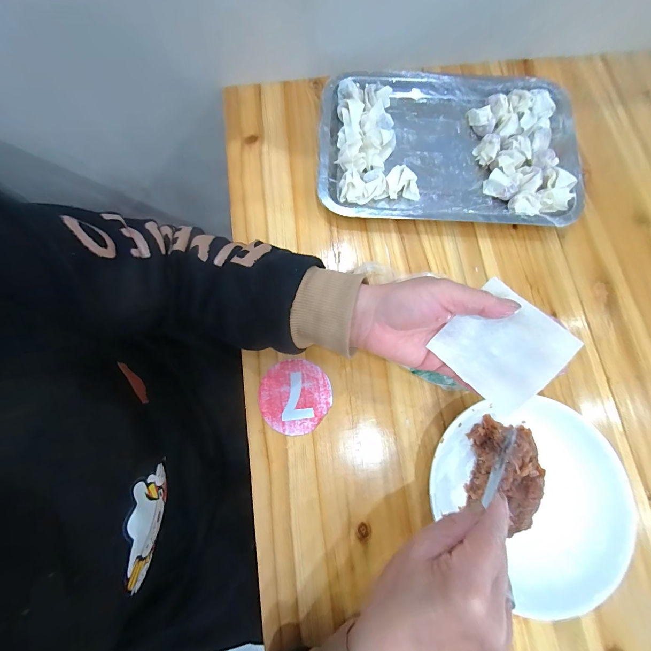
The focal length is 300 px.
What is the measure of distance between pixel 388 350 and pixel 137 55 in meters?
0.476

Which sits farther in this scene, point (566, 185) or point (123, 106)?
point (123, 106)

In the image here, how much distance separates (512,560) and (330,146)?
0.457 metres

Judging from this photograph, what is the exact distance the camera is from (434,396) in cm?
31.5

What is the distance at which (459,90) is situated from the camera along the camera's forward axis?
384 millimetres

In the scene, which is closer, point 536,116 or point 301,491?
point 301,491

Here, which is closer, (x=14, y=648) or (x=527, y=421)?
(x=14, y=648)

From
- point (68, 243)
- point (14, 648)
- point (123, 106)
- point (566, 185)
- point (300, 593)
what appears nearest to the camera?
point (14, 648)

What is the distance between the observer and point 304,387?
1.029ft

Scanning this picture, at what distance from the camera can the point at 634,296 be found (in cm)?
34.8

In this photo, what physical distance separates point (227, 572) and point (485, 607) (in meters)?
0.311

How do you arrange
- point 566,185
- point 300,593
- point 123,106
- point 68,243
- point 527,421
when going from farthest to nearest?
point 123,106
point 566,185
point 527,421
point 300,593
point 68,243

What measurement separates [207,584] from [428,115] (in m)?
0.633

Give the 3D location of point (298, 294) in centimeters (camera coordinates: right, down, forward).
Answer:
(-2.2, -2.5, 24.8)

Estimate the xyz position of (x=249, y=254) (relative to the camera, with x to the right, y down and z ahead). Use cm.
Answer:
(-6.6, -6.2, 26.3)

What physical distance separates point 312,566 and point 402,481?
0.366ft

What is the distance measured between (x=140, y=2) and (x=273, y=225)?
0.893 ft

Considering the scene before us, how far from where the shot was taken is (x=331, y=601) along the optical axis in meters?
0.271

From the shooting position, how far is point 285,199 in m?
0.364

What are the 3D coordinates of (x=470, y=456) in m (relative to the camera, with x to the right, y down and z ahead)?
(0.140, 0.127, 0.294)

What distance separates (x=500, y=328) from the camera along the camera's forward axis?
0.237 m

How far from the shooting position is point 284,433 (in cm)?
30.3

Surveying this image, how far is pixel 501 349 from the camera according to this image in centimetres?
23.5
